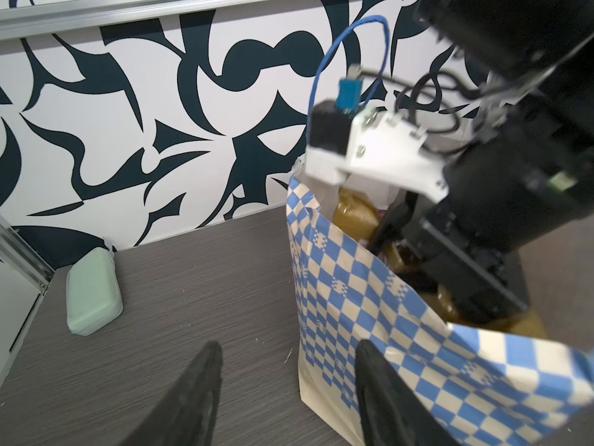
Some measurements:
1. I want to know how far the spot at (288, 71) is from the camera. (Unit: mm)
Roughly 501 mm
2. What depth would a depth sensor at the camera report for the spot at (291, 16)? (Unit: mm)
Roughly 449 mm
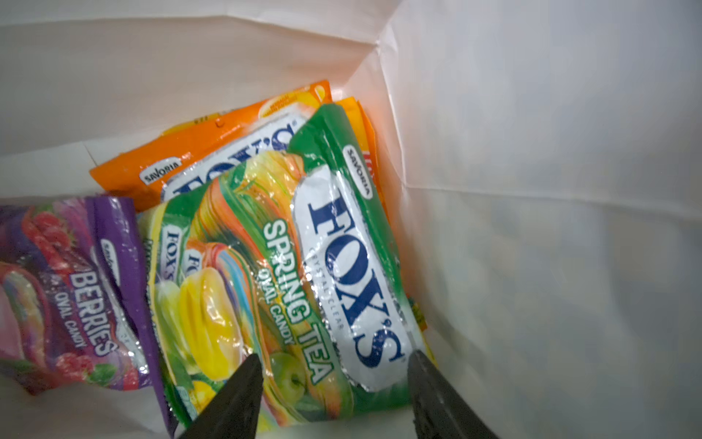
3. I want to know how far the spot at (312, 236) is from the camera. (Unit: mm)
Roughly 116 mm
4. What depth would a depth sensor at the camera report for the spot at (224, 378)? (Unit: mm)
Roughly 119 mm
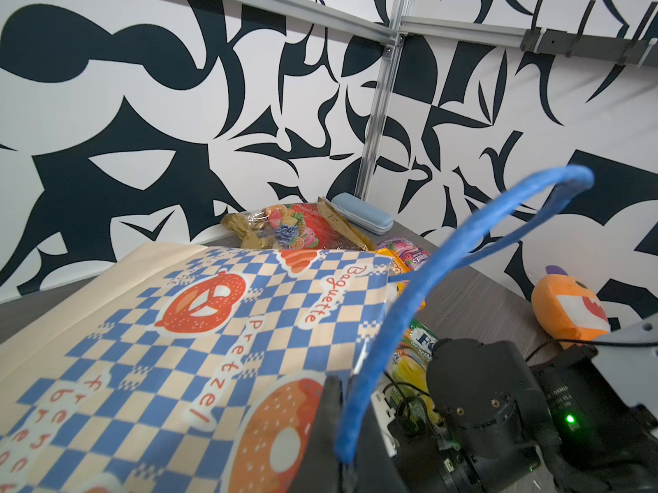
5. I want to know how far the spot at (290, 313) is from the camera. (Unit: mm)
Roughly 147 mm
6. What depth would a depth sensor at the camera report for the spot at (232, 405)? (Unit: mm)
Roughly 115 mm
